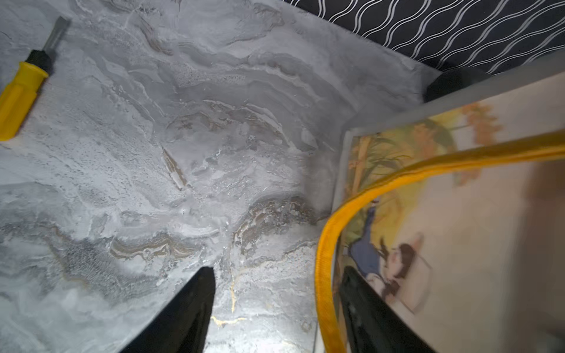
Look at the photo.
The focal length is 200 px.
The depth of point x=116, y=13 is 238 millimeters.
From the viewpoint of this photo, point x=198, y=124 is 247 millimeters away.
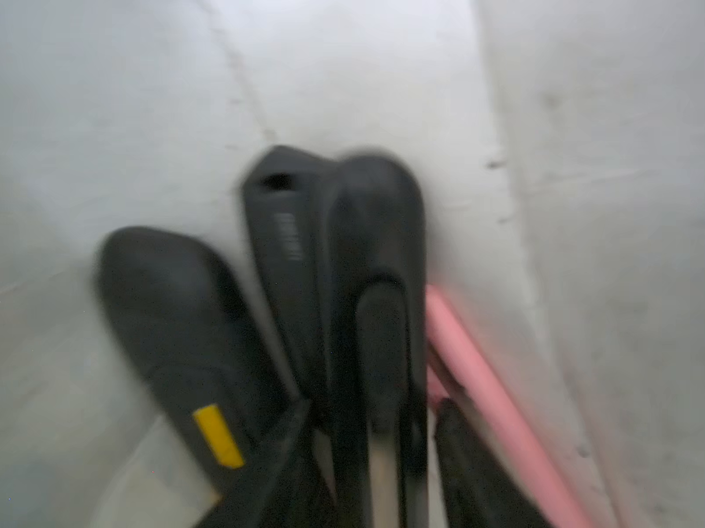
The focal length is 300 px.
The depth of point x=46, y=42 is 102 millimeters.
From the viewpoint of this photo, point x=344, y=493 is 89 millimeters away.
